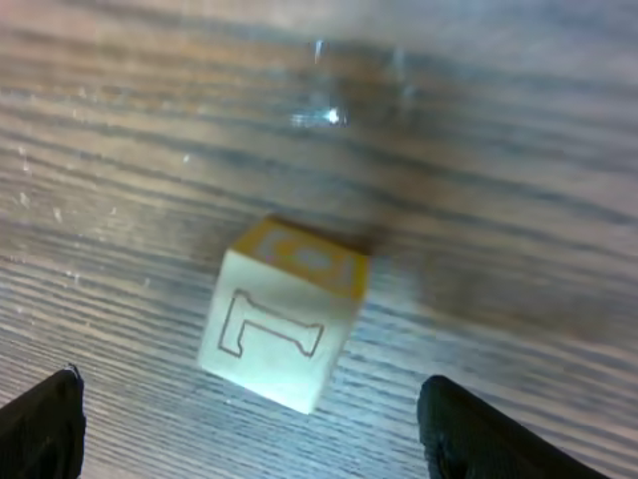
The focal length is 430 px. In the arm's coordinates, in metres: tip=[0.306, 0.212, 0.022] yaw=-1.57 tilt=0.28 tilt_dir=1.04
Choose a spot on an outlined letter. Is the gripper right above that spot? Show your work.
Outlined letter: pixel (286, 319)
Spot straight below the gripper: (263, 389)
Gap right in the picture: about 0.004 m
Gap up in the picture: about 0.019 m
Picture right, in the arm's axes = (cos(yaw), sin(yaw)) = (cos(-1.57), sin(-1.57)) = (0.001, -1.000)
Picture up, in the arm's axes = (-sin(yaw), cos(yaw)) = (1.000, 0.001)
Move = gap right * picture right + gap up * picture up = 0.004 * (0.001, -1.000) + 0.019 * (1.000, 0.001) = (0.019, -0.004) m
Target = tip + move = (0.306, 0.212) + (0.019, -0.004) = (0.325, 0.208) m
Distance to move = sqrt(0.019^2 + (-0.004)^2) = 0.019 m
Lined up (within 0.02 m)? 0.019 < 0.02, so yes
